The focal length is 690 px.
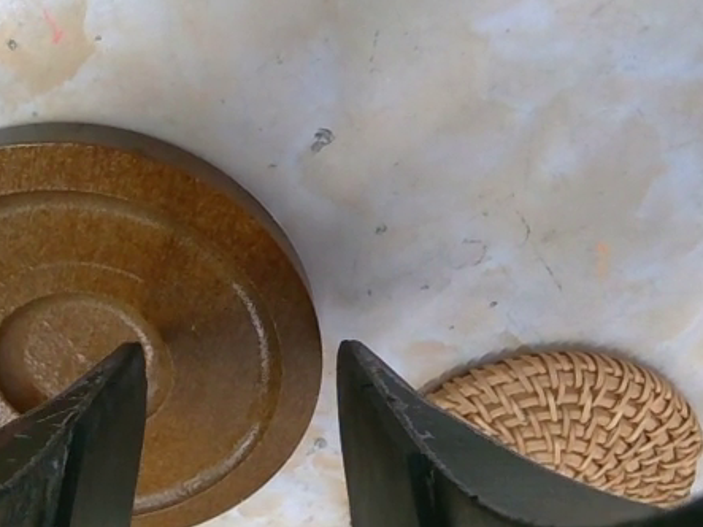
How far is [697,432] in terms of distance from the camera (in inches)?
7.82

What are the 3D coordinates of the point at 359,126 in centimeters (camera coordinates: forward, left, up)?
(14.5, -0.1, 2.9)

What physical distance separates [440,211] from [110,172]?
0.238 feet

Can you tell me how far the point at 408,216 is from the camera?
6.18 inches

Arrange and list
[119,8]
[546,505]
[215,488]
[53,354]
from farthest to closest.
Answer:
[215,488] > [53,354] > [119,8] > [546,505]

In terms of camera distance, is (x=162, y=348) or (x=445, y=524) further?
(x=162, y=348)

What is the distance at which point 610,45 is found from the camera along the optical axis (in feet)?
0.482

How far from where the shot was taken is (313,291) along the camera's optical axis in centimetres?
16.1

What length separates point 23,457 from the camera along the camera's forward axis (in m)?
0.078

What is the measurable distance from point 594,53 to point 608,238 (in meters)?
0.045

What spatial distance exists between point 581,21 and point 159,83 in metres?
0.085

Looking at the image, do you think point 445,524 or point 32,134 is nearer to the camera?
point 445,524

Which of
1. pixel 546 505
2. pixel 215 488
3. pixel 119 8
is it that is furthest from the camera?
pixel 215 488

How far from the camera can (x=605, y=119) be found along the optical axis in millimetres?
155

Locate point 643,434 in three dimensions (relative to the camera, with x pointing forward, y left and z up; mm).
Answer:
(195, -77, -46)

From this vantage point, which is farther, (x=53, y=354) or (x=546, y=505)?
(x=53, y=354)

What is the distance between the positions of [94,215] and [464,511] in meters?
0.097

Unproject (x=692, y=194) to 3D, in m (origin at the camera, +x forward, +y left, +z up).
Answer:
(0.168, -0.077, 0.016)

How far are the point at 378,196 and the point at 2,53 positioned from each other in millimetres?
82

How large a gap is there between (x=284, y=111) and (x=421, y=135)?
3.0cm

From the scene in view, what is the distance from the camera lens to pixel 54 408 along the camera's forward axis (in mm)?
97

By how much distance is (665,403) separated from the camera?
19.2 cm

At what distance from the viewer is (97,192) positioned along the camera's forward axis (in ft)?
0.428
